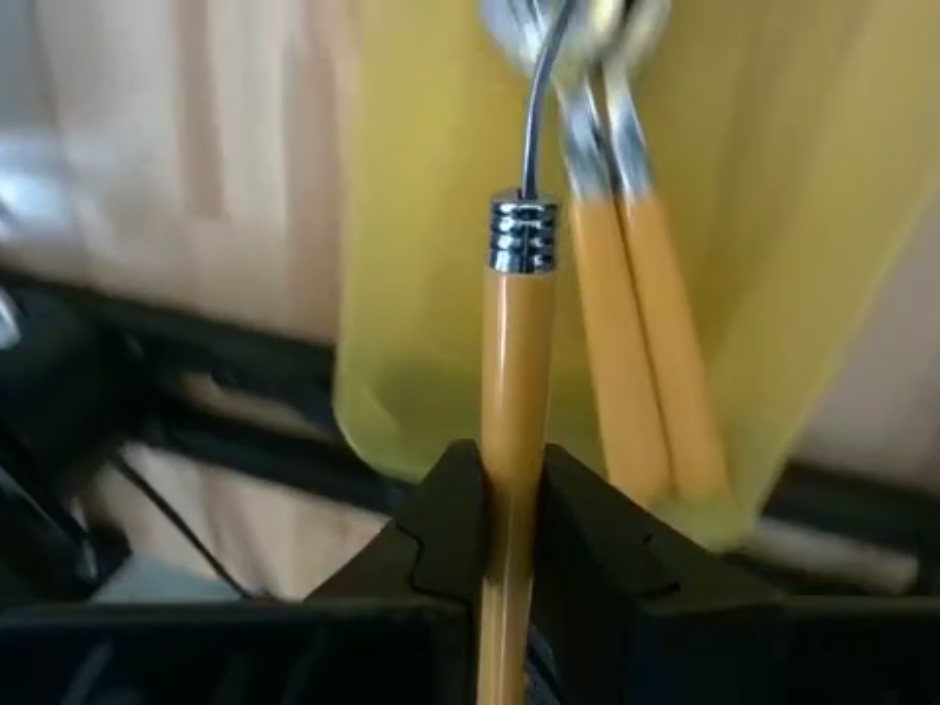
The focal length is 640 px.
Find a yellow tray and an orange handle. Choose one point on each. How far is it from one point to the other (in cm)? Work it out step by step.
Yellow tray: at (815, 98), depth ≈ 18.2 cm
Orange handle: at (698, 451), depth ≈ 19.1 cm
Difference across the image ≈ 10.8 cm
Depth difference = 19.1 - 18.2 = 0.9 cm
Total distance = √(difference across the image² + depth difference²) = √(10.8² + 0.9²) = 10.8 cm
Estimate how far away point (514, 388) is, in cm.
8.7
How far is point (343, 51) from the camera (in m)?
0.208
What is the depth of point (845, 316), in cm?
21.2
